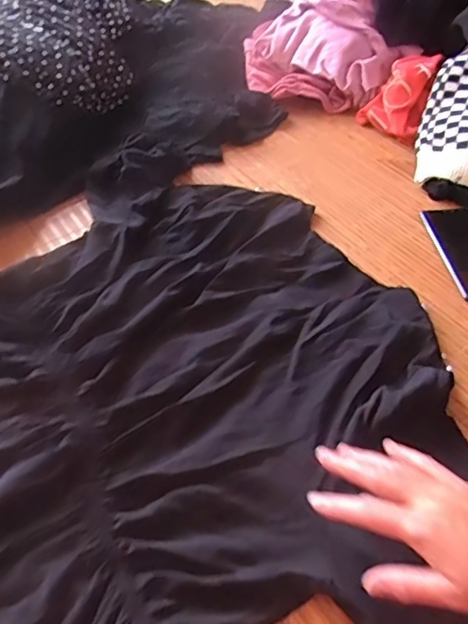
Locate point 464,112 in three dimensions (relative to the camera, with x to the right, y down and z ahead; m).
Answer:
(0.341, -0.297, 0.794)

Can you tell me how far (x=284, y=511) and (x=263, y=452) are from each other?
0.053 metres

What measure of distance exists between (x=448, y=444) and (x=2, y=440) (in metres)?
0.410

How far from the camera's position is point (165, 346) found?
565 mm

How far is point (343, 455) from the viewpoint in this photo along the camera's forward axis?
441 mm

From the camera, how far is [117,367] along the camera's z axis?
53.1 cm

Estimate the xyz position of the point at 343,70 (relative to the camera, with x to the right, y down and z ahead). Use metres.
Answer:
(0.185, -0.406, 0.895)

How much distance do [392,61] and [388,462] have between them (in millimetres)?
720

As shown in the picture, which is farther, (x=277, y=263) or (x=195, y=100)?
(x=195, y=100)

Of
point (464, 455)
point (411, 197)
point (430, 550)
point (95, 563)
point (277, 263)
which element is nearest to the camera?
point (430, 550)

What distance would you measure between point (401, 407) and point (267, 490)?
0.482 feet

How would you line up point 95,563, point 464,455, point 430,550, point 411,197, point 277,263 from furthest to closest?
point 411,197 > point 277,263 > point 464,455 > point 95,563 > point 430,550

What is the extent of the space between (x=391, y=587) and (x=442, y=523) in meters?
0.057

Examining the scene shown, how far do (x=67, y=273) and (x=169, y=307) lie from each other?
132 millimetres

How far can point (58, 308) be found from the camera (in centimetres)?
57.9

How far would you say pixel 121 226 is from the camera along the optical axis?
2.143ft

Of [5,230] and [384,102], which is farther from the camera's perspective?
[384,102]

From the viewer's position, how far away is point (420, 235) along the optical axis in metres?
0.707

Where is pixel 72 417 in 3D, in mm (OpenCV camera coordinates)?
(-151, 98, 499)

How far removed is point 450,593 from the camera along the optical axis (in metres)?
0.358

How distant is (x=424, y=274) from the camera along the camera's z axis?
662 mm

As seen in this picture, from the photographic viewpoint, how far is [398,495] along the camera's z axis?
15.66 inches

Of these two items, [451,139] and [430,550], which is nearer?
[430,550]
